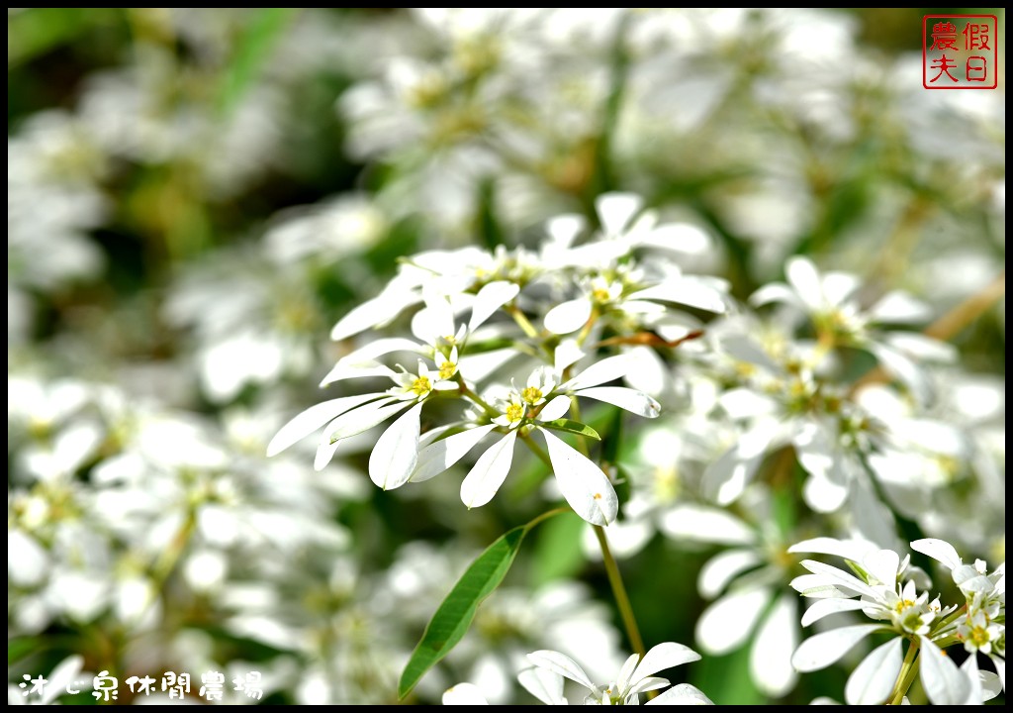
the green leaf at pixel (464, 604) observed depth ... 301 mm
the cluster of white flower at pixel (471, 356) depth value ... 337 mm
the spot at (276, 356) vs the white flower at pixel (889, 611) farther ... the spot at (276, 356)
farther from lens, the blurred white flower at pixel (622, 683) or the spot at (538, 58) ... the spot at (538, 58)
